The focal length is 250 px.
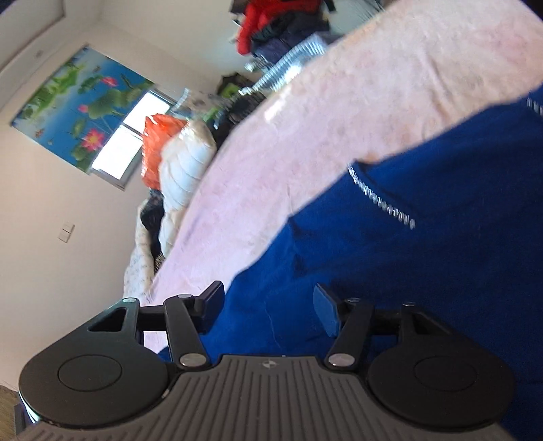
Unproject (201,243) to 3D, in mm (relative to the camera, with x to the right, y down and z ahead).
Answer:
(-126, 32, 454)

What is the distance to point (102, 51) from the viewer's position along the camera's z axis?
179.6 centimetres

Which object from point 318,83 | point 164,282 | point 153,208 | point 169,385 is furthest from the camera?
point 153,208

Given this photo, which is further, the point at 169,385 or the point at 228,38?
the point at 228,38

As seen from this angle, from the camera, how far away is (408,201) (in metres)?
0.15

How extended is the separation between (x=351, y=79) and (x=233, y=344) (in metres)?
0.36

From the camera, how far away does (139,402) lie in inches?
1.47

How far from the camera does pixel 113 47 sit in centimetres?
185.7

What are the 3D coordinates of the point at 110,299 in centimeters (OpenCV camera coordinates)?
(-141.6, 65.7, 186.6)

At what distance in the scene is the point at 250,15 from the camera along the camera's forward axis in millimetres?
1172

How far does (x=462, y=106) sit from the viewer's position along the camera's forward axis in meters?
0.13

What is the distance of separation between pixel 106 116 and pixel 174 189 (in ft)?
6.45

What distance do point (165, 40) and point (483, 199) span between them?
306.4cm

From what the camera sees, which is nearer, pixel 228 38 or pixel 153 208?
pixel 153 208

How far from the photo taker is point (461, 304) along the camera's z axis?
0.298 ft

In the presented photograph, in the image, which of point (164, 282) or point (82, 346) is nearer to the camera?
point (82, 346)

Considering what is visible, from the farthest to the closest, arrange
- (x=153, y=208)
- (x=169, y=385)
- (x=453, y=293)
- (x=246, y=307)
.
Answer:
(x=153, y=208) → (x=246, y=307) → (x=453, y=293) → (x=169, y=385)

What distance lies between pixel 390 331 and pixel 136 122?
2.68m

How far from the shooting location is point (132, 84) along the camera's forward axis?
203.6cm

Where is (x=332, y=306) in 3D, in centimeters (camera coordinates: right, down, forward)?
(2.5, 3.2, 9.5)

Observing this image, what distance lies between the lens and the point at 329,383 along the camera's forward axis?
0.157 feet

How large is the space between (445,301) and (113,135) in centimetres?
262.9

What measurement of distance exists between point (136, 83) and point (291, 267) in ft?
9.08
